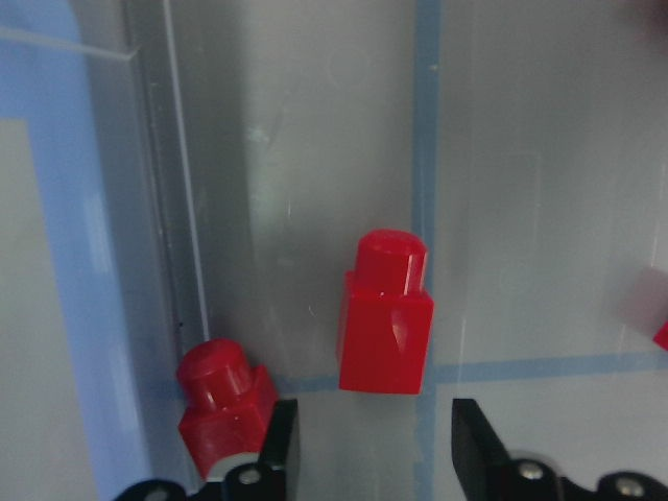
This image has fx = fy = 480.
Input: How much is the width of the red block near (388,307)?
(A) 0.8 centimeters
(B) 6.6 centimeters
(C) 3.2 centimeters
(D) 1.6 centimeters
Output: (C) 3.2 centimeters
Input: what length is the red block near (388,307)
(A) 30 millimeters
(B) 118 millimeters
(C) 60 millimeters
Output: (C) 60 millimeters
